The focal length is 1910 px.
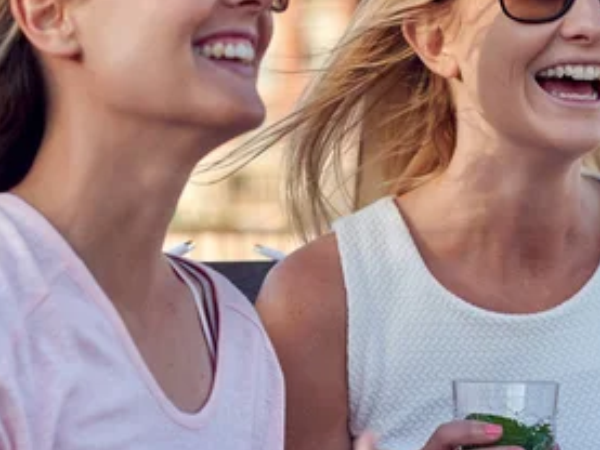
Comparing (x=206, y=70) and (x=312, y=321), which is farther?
(x=312, y=321)

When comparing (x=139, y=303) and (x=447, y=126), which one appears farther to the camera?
(x=447, y=126)

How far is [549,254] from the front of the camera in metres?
2.95

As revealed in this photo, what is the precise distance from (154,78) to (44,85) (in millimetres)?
208

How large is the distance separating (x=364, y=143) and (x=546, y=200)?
0.39 m

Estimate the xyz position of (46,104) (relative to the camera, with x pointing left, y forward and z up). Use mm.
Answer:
(309, 2316, 147)

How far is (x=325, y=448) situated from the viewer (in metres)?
2.81

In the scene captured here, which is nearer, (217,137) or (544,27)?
(217,137)

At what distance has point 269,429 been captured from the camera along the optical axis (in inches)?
95.5

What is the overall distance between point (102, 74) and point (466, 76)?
87 cm

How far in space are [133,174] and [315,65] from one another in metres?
1.11

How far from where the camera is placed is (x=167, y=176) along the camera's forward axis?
225 cm

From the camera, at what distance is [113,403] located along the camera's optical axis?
6.98 feet

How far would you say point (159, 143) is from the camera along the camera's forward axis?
87.1 inches

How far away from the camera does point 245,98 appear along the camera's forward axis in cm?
218

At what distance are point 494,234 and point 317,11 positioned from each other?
68420mm

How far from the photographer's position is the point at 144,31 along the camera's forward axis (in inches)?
85.1

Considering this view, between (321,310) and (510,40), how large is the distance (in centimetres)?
49

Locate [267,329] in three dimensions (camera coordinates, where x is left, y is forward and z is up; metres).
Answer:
(0.05, 2.81, -0.15)

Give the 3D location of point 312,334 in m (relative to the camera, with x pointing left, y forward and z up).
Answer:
(-0.02, 2.82, -0.16)

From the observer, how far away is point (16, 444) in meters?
2.03
